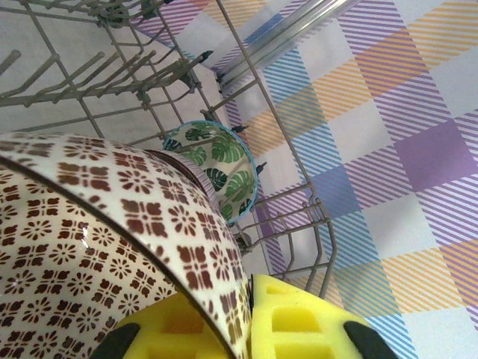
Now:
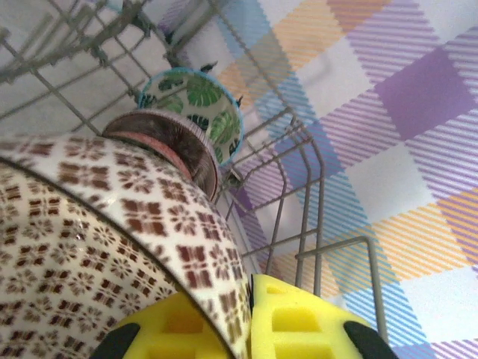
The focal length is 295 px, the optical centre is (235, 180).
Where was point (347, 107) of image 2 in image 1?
[368, 157]
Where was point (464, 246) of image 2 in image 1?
[461, 289]
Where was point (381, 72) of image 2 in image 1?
[400, 133]
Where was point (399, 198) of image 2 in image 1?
[407, 240]
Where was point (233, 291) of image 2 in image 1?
on the gripper
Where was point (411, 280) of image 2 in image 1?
[411, 314]
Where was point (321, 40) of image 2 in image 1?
[352, 99]
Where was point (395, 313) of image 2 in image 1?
[395, 342]
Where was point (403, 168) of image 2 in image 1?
[412, 215]
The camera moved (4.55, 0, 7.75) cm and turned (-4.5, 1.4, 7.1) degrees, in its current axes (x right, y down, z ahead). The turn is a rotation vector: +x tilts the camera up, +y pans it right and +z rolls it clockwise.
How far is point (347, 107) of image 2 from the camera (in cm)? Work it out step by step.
Match in image 1: (368, 157)
Lens distortion: small
Without the rotation = (368, 157) rotated by (4.5, -1.4, -7.1) degrees = (356, 118)
Disparity in y = 118 - 107 = 11 px
Pixels from centre = 118 - 180 = -62 px
Depth = (focal length · move down - pixels from centre · move ahead) / disparity = (295 · 0 - (-62) · 7.75) / 11 = (0 - (-480.5)) / 11 = 480.5 / 11 = 43.7 cm
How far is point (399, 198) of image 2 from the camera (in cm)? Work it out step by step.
Match in image 1: (407, 240)
Lens distortion: small
Without the rotation = (407, 240) rotated by (4.5, -1.4, -7.1) degrees = (400, 195)
Disparity in y = 195 - 198 = -3 px, too small to triangulate
Depth by eye ≈ 40.3 cm
